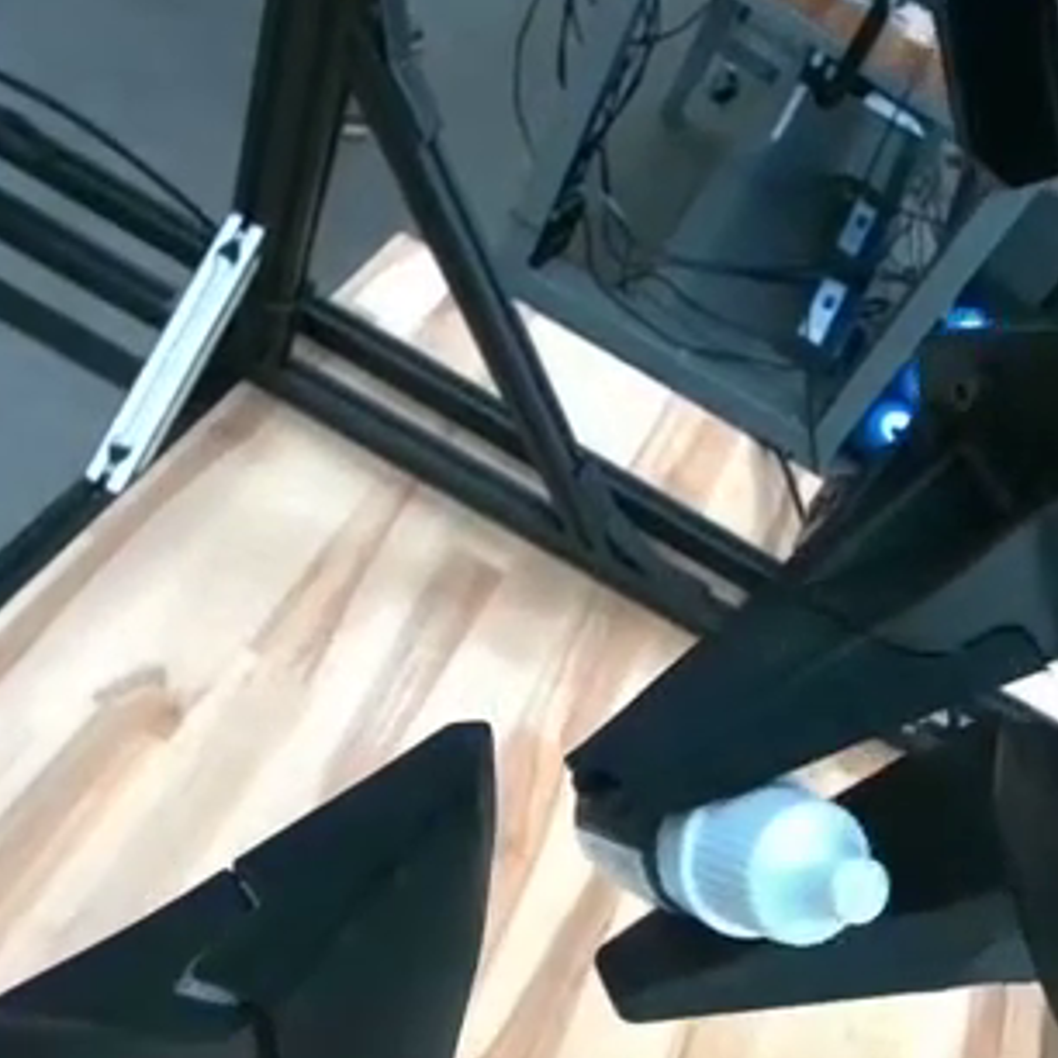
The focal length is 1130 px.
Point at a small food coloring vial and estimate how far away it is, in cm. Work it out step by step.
Pixel: (758, 869)
Opposite edges: (720, 800), (757, 937)
Apparent size = √((757 − 720)² + (937 − 800)²) = 142 px
True size ≈ 1.4 cm
Distance from the camera = focal length × true size / apparent size = 1130 × 1.4 / 142 = 11.1 cm
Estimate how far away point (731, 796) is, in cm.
11.6
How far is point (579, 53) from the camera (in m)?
1.629
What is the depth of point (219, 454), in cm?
60.6
